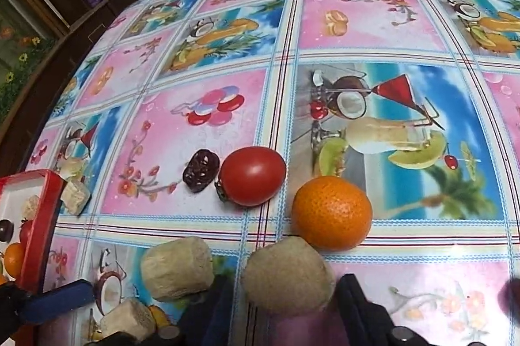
If a gripper meant to grasp the leftmost of the orange fruit at (332, 212) or the red tomato at (253, 173) in the image slipped onto the other one, which did it end up grasping?
=> the orange fruit
Filling the blank in 'the red tomato at (253, 173) is to the ___ of the orange fruit at (332, 212)', which word makes it true, left or right?
=> left
